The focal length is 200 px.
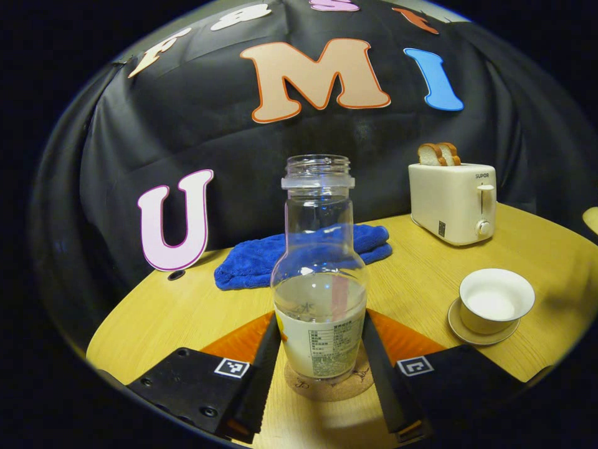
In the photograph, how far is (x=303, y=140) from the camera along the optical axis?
1.433 feet

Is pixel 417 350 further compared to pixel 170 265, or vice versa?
pixel 170 265

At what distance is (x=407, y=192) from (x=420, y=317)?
1.272 feet

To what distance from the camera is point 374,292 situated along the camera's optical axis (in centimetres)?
23.6

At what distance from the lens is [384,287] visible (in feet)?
0.79

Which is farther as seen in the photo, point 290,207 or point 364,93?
point 364,93

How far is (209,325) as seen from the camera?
22.8 centimetres

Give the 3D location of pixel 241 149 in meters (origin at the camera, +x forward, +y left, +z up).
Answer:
(0.441, 0.144, 0.204)

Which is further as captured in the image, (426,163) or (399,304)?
(426,163)

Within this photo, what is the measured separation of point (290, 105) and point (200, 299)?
498mm

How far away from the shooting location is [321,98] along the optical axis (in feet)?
1.26

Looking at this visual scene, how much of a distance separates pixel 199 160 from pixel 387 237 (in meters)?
0.47

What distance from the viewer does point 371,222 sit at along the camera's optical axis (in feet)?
1.61

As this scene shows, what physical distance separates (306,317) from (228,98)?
1.748 feet

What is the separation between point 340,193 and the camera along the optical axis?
0.09 metres

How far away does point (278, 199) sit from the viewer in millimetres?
498

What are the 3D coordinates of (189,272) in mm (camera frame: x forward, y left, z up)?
(422, 270, -128)
